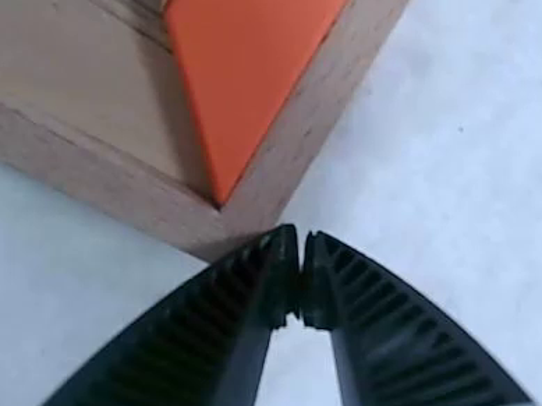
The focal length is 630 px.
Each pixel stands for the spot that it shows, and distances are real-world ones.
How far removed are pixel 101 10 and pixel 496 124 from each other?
0.078m

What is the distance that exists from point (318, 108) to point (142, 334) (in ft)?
0.152

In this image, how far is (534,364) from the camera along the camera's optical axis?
0.140m

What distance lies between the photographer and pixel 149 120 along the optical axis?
0.372ft

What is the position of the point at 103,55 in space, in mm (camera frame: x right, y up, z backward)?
(-29, 26, -110)

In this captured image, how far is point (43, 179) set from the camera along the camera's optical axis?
112 millimetres

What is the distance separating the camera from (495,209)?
0.129 meters

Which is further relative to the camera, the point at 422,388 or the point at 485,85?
the point at 485,85

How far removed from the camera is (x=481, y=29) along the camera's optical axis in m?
0.117

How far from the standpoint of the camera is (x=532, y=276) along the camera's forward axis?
0.134 metres

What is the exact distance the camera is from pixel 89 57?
11.0 cm

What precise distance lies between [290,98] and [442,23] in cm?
3.4

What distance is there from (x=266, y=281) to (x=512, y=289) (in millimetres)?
59

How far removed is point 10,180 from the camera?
0.118 m

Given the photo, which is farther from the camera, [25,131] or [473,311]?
[473,311]

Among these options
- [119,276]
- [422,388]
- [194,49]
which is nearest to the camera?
[422,388]

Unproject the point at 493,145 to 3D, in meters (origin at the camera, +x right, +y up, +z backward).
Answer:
(0.045, 0.011, -0.125)

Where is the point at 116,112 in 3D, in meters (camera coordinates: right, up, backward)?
(-0.027, 0.016, -0.113)

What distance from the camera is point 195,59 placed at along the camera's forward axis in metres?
0.105

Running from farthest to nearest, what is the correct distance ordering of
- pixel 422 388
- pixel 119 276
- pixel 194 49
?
pixel 119 276 → pixel 194 49 → pixel 422 388

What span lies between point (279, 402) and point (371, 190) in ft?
0.161

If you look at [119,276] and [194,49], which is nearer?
[194,49]
